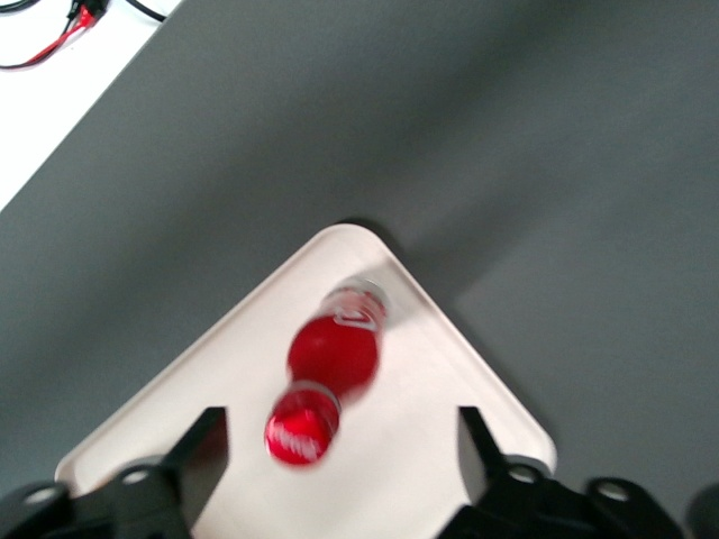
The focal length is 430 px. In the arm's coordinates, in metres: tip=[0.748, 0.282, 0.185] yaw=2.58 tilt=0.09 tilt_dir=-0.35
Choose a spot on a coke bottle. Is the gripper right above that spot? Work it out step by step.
Coke bottle: pixel (329, 371)
Spot straight below the gripper: (356, 357)
Offset right in the image ≈ -0.011 m
Offset up in the image ≈ -0.002 m
Image right, in the arm's axes = (cos(yaw), sin(yaw)) = (cos(2.58), sin(2.58)) = (-0.846, 0.533)
Image up, in the arm's axes = (-sin(yaw), cos(yaw)) = (-0.533, -0.846)
Move = offset right × image right + offset up × image up = -0.011 × (-0.846, 0.533) + (-0.002) × (-0.533, -0.846) = (0.010, -0.004) m
Target = tip + move = (0.748, 0.282) + (0.010, -0.004) = (0.758, 0.278) m
Distance to move = √(0.010² + (-0.004)²) = 0.011 m
Lined up (within 0.02 m)? 0.011 < 0.02, so yes
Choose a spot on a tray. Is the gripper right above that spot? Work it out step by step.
Tray: pixel (494, 387)
Spot straight below the gripper: (356, 357)
Offset right in the image ≈ 0.096 m
Offset up in the image ≈ -0.070 m
Image right, in the arm's axes = (cos(yaw), sin(yaw)) = (cos(2.58), sin(2.58)) = (-0.846, 0.533)
Image up, in the arm's axes = (-sin(yaw), cos(yaw)) = (-0.533, -0.846)
Move = offset right × image right + offset up × image up = 0.096 × (-0.846, 0.533) + (-0.070) × (-0.533, -0.846) = (-0.044, 0.110) m
Target = tip + move = (0.748, 0.282) + (-0.044, 0.110) = (0.704, 0.392) m
Distance to move = √((-0.044)² + 0.110²) = 0.118 m
Lined up (within 0.02 m)? 0.118 ≥ 0.02, so no
